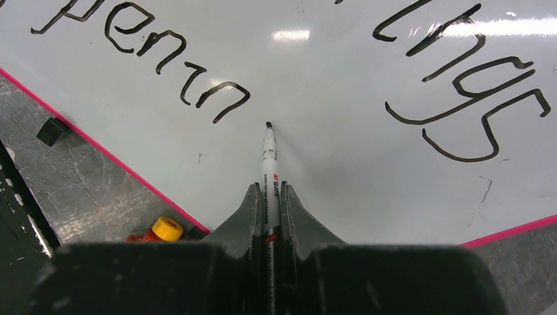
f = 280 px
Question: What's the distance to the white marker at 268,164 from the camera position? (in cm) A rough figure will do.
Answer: Maybe 15 centimetres.

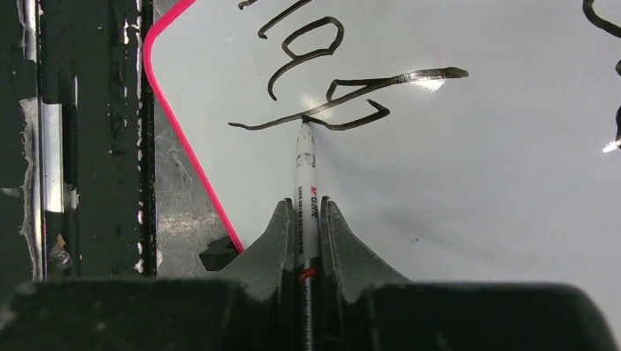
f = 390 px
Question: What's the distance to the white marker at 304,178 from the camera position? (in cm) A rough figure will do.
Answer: Maybe 16 centimetres.

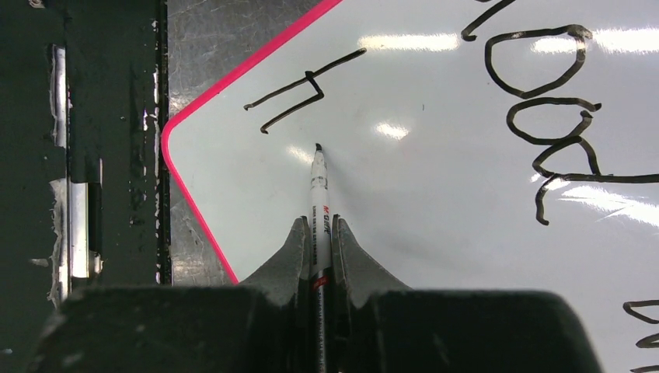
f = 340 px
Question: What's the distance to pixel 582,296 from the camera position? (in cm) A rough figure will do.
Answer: Maybe 16 centimetres.

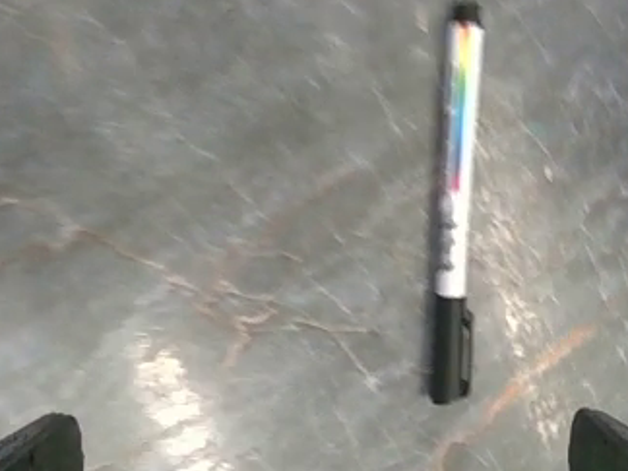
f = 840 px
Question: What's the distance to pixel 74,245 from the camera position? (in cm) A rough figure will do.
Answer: Maybe 28 centimetres.

